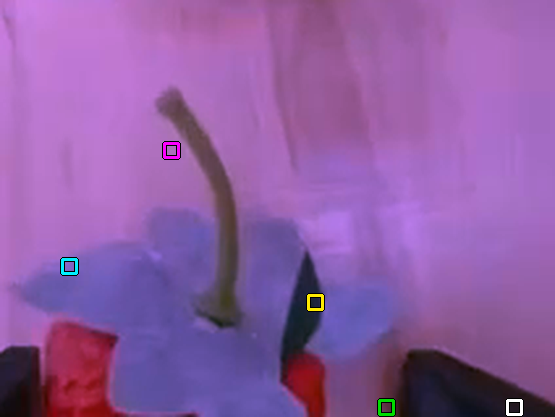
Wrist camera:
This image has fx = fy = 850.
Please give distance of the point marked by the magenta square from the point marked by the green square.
1.6 inches.
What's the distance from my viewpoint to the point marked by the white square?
3.5 inches.
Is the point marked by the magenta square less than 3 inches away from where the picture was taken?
No.
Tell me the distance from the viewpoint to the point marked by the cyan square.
3.8 inches.
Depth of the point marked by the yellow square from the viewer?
3.8 inches.
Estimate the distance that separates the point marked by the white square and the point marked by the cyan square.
2.0 inches.
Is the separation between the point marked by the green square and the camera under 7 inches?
Yes.
